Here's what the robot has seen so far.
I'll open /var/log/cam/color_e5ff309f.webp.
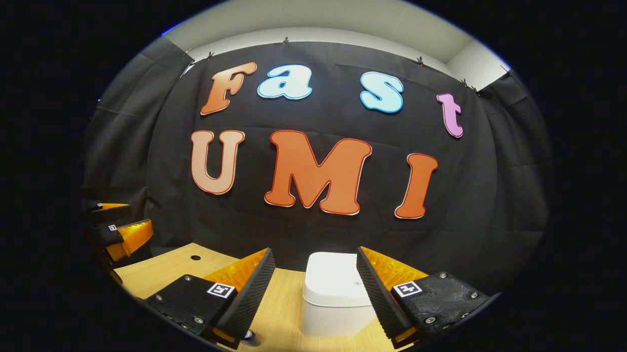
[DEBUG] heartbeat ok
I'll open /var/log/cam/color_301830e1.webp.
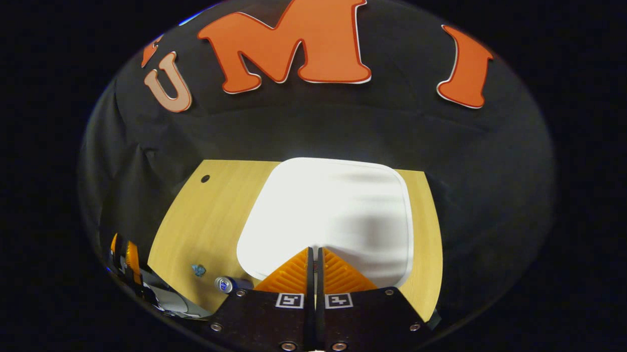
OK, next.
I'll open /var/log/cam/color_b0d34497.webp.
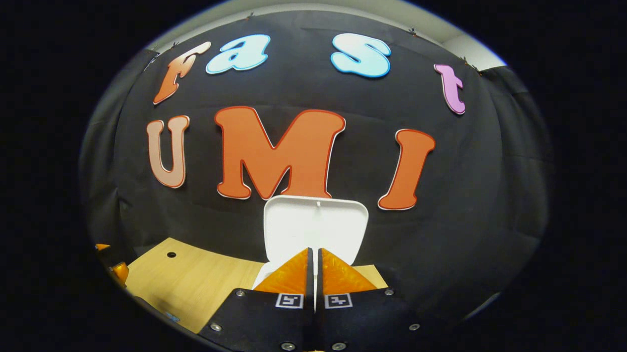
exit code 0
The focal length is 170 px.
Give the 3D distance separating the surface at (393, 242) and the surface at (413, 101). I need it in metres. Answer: around 0.595 m
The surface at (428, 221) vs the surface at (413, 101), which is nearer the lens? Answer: the surface at (413, 101)
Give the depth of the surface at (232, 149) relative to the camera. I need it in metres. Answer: around 0.406 m
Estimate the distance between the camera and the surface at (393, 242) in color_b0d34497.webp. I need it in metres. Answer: around 0.535 m
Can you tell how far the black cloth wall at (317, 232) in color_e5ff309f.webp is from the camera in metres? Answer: around 0.577 m
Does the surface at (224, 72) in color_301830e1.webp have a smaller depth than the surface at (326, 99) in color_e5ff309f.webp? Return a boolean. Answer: true
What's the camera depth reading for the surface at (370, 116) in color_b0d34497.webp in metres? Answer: around 0.408 m
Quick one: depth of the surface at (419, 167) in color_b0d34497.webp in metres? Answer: around 0.455 m
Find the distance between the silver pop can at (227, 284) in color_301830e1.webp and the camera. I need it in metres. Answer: around 0.247 m
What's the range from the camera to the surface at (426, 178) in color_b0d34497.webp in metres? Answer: around 0.468 m
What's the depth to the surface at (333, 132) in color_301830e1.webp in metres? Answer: around 0.436 m
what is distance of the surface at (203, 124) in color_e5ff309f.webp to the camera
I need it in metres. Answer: around 0.555 m
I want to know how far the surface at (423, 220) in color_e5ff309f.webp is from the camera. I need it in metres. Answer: around 0.567 m
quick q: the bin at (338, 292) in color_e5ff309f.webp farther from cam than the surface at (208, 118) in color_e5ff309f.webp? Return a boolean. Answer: false
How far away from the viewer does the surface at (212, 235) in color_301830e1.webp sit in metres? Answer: around 0.434 m
